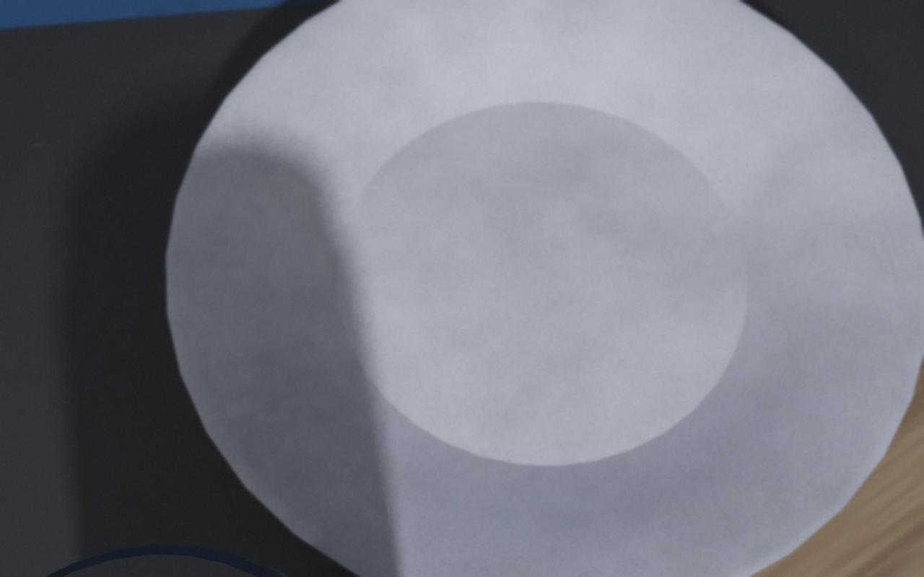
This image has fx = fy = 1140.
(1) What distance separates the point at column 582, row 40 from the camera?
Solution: 35.5 cm
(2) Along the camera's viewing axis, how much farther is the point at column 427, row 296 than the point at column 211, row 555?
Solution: 14.9 cm
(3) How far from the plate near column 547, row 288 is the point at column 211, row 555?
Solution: 16.7 cm
